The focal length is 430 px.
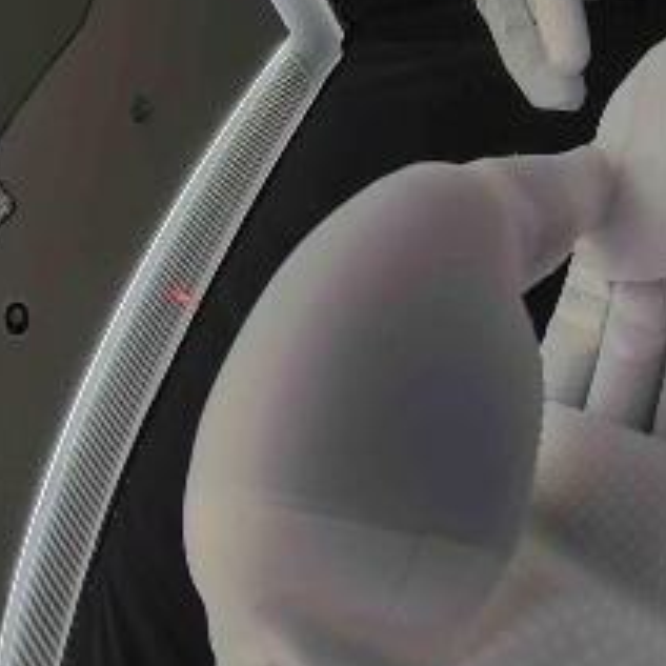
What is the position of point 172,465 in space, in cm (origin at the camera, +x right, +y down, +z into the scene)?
(-48.9, 32.3, 129.3)

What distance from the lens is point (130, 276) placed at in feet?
4.425

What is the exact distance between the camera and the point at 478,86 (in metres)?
1.052

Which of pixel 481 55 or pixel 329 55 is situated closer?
pixel 481 55

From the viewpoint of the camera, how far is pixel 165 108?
127.0 cm

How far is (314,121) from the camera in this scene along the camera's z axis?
149.6cm

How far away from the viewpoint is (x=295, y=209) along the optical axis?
1.358 meters

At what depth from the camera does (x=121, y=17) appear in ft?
3.594

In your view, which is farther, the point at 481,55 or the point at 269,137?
the point at 269,137

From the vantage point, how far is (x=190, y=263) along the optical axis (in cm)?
144.9

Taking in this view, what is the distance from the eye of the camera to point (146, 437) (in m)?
1.418

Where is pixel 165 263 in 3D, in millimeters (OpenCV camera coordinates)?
(-553, -156, 1400)

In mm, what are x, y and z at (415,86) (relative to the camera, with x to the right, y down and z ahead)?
(233, -609, 1220)

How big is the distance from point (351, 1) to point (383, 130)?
55.7cm

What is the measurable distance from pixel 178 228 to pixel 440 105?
35.15 inches

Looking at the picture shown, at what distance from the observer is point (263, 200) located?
1.489m

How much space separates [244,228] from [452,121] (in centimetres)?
77.9

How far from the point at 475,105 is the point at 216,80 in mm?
857

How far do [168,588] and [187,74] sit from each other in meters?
1.190

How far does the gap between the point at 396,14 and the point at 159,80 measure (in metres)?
0.841
